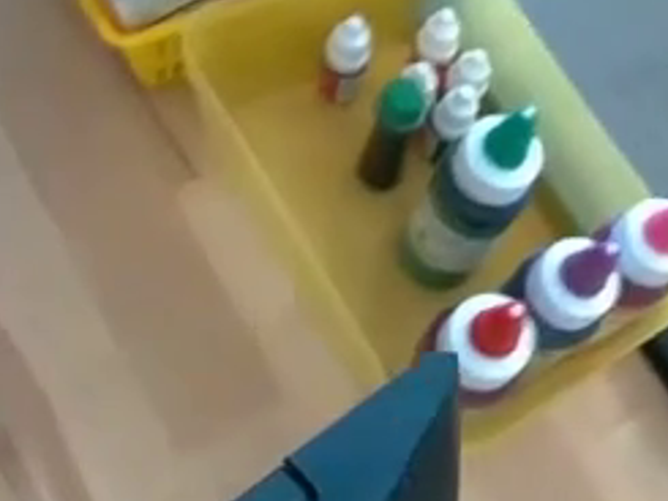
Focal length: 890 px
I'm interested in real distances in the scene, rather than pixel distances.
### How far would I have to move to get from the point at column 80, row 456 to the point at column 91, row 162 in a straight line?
Just about 11.5 centimetres.

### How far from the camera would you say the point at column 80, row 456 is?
It's about 33.5 centimetres away.

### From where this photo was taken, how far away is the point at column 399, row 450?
Somewhere near 7.8 centimetres.

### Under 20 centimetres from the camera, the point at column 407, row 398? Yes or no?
yes

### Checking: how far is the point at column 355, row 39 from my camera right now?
36.1 centimetres from the camera.

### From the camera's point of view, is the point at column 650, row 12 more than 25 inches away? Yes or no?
yes

